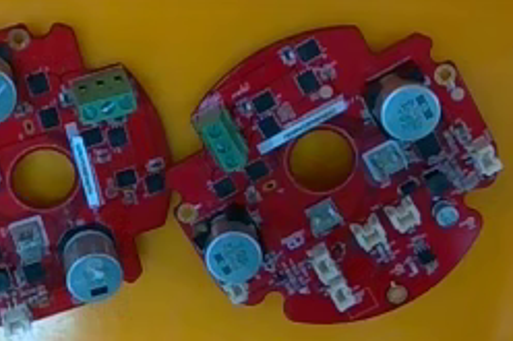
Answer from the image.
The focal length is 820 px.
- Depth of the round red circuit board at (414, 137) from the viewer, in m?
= 0.22
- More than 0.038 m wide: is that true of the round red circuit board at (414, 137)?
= Yes.
